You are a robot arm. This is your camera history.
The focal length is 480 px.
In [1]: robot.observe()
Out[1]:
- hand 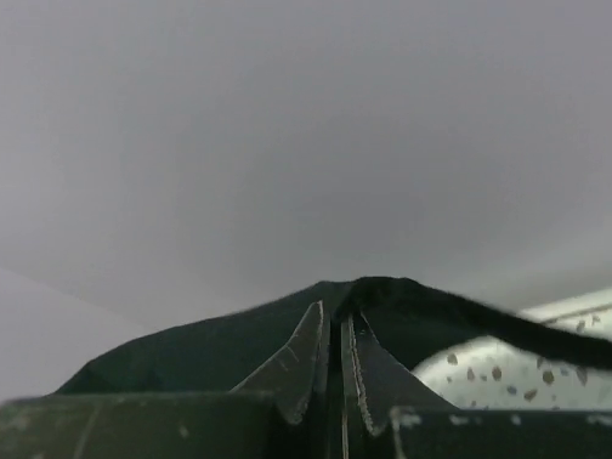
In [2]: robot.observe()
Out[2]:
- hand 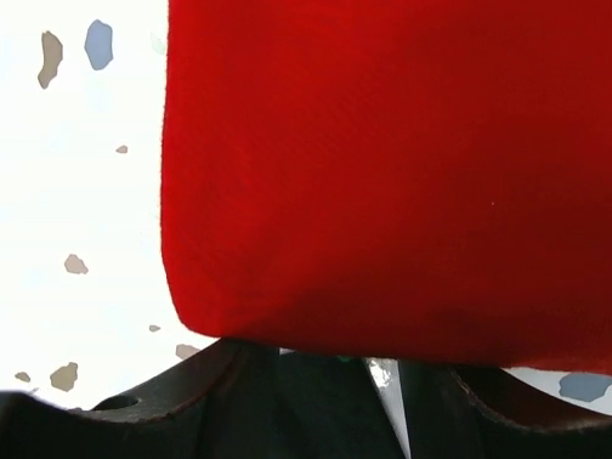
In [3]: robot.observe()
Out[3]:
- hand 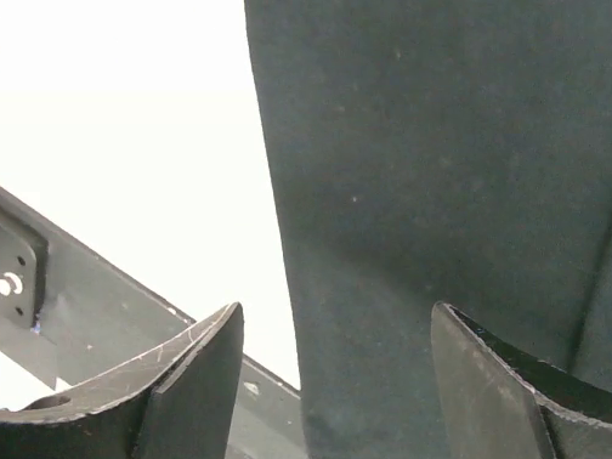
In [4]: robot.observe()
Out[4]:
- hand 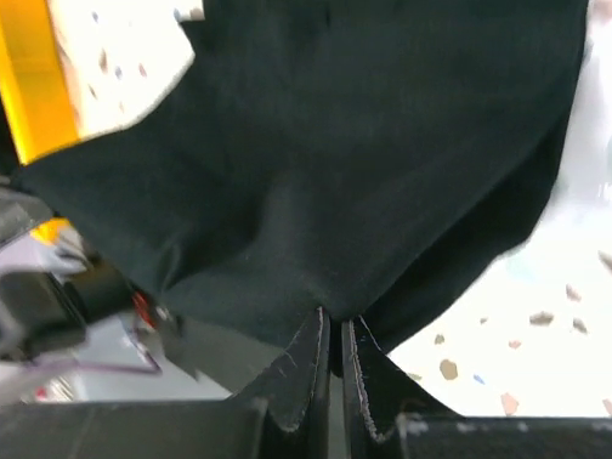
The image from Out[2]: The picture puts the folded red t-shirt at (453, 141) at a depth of 10.2 centimeters.
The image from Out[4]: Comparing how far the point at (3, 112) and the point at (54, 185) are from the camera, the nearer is the point at (54, 185).
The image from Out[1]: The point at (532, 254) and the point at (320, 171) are 27.0 centimeters apart.
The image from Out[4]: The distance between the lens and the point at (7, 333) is 44.5 centimeters.
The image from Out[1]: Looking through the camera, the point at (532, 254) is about 54.0 centimeters away.
